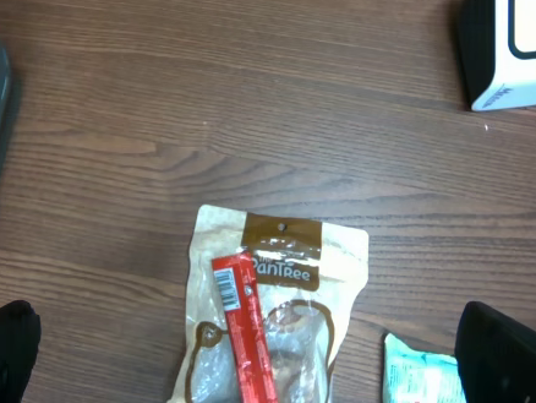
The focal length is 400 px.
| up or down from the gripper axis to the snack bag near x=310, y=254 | down |
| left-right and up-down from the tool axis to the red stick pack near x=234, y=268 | left: 1 cm, down: 13 cm |
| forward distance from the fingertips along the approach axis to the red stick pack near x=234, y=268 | 19 cm |
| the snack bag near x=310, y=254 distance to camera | 34 cm |
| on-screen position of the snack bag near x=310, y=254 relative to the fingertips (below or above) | above |
